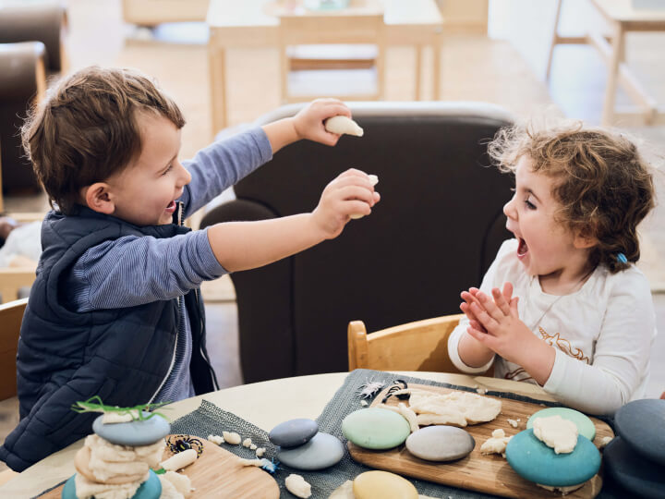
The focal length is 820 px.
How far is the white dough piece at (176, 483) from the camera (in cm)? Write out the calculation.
Edge pixels: (165, 472), (190, 495)
True size: about 4.2 cm
Apparent size = sqrt((190 - 165)^2 + (495 - 472)^2) = 34 px
Distance = focal length * true size / apparent size = 820 * 4.2 / 34 = 101.3 cm
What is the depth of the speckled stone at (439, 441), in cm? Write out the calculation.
Edge pixels: (405, 443), (474, 443)
True size: about 9.3 cm
Apparent size = 474 - 405 = 69 px
Distance = focal length * true size / apparent size = 820 * 9.3 / 69 = 110.5 cm
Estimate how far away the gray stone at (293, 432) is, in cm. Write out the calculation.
Edge pixels: (269, 441), (317, 425)
True size: about 6.9 cm
Apparent size = sqrt((317 - 269)^2 + (441 - 425)^2) = 51 px
Distance = focal length * true size / apparent size = 820 * 6.9 / 51 = 110.9 cm
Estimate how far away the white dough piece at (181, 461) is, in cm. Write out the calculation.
Edge pixels: (162, 469), (196, 451)
True size: about 4.9 cm
Apparent size = sqrt((196 - 162)^2 + (469 - 451)^2) = 38 px
Distance = focal length * true size / apparent size = 820 * 4.9 / 38 = 105.7 cm
